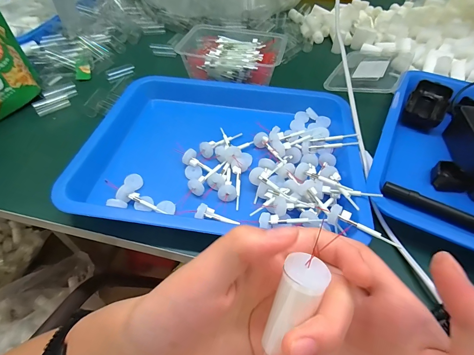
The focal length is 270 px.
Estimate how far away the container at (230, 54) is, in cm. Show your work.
Opposite edges: (174, 49), (281, 60)
True size ≈ 18.5 cm
Size in pixels = √((281 - 174)² + (60 - 49)²) = 108 px
Distance from the camera = focal length × true size / size in pixels = 270 × 18.5 / 108 = 46.2 cm
